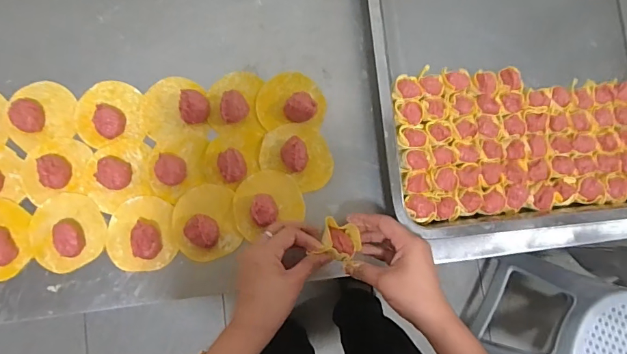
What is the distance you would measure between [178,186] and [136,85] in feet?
0.460

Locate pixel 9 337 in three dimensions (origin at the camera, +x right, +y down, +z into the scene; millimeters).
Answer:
(-853, 450, 1177)

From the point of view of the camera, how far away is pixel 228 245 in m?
0.483

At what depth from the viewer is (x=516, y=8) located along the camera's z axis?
0.568m

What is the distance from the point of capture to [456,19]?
1.837ft

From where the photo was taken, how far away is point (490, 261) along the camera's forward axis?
1.264 m

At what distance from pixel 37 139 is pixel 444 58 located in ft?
1.631

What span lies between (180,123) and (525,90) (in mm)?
414

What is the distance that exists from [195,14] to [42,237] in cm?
31.7

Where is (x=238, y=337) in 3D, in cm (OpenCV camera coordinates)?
(-7.1, 15.1, 38.9)

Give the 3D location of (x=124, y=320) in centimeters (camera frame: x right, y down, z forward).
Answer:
(-54.5, 41.6, 120.6)

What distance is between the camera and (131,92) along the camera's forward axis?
0.499 metres

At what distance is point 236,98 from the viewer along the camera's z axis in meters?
0.488

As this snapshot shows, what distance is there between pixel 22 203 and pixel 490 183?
53.1 cm

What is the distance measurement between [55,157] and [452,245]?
47.2 centimetres

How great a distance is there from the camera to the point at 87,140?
491mm

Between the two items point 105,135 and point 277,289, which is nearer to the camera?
point 277,289

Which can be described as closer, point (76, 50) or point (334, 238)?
point (334, 238)

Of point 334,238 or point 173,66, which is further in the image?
point 173,66

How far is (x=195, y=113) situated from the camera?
0.486m

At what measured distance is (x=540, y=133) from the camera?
0.494m
